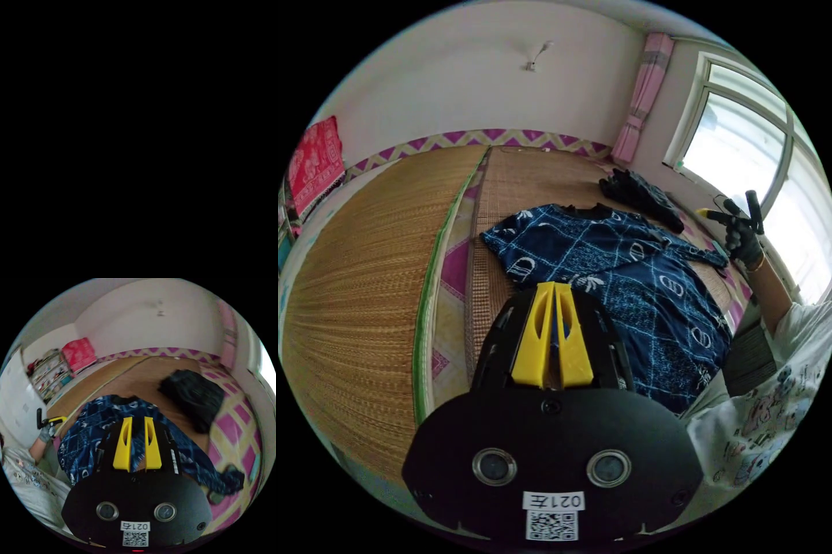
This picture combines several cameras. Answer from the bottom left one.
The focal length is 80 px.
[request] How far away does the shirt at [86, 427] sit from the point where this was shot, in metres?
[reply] 0.420 metres.
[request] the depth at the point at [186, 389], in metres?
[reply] 0.348 metres.
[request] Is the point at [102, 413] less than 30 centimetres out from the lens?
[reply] No.
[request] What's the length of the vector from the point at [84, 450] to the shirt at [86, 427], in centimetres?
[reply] 13.9 centimetres.
